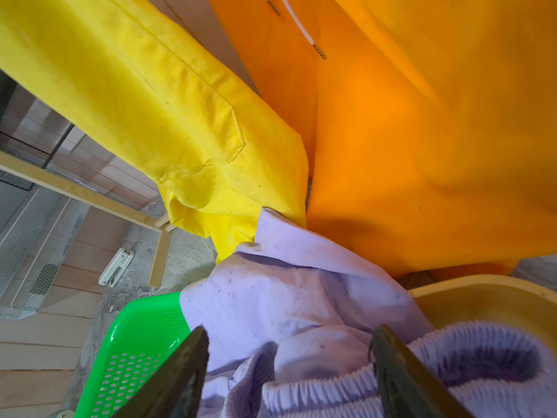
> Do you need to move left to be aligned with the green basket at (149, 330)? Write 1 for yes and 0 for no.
1
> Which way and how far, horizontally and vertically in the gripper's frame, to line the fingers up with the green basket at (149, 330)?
0.230 m left / 0.243 m down.
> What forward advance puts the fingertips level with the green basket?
0.186 m.
